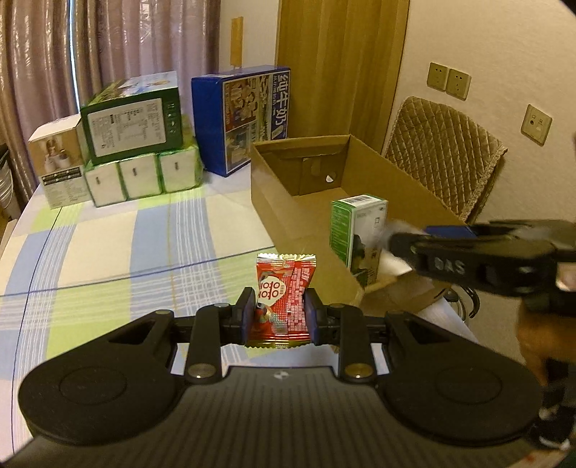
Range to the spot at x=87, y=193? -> ~49.1 centimetres
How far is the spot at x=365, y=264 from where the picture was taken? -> ~27.0 centimetres
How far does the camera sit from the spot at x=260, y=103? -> ~59.8 centimetres
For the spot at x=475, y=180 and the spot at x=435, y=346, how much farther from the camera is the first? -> ~55.0 centimetres
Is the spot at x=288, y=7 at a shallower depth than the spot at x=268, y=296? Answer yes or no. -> no
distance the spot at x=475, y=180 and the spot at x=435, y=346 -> ~77.0 centimetres
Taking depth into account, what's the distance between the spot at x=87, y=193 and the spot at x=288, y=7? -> ~70.7 centimetres
